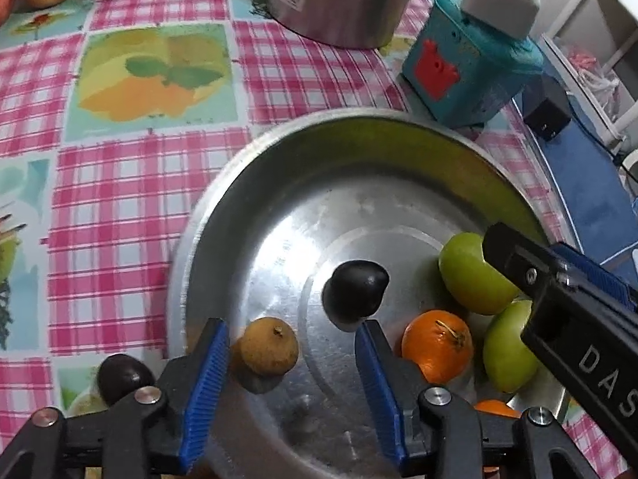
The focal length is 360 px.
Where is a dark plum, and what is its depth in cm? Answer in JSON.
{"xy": [354, 289], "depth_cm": 16.5}
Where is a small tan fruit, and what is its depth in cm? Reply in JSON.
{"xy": [268, 345], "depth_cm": 14.6}
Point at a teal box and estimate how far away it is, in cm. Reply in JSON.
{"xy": [468, 79], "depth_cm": 20.6}
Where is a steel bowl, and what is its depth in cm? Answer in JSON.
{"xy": [223, 207], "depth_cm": 15.9}
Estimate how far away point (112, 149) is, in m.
0.192
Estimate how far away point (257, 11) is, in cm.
27.5
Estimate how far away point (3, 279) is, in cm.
14.9
